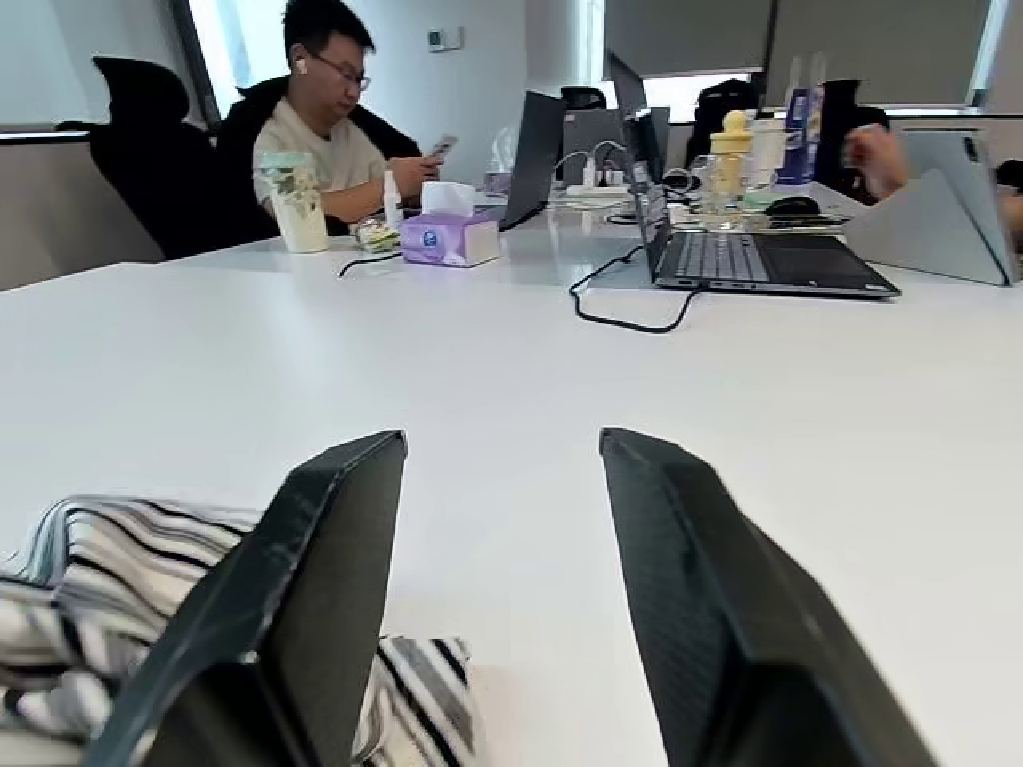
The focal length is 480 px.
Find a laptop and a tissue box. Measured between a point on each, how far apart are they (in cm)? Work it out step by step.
Laptop: pixel (726, 262), depth ≈ 65.7 cm
Tissue box: pixel (435, 238), depth ≈ 72.3 cm
Gap across the image ≈ 40.8 cm
Depth gap = 72.3 - 65.7 = 6.6 cm
Total distance = sqrt(gap across the image^2 + depth gap^2) = sqrt(40.8^2 + 6.6^2) = 41.3 cm
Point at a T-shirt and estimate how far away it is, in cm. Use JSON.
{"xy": [349, 160], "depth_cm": 130.5}
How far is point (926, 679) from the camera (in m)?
0.16
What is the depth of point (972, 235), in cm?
57.9
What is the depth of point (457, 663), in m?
0.17
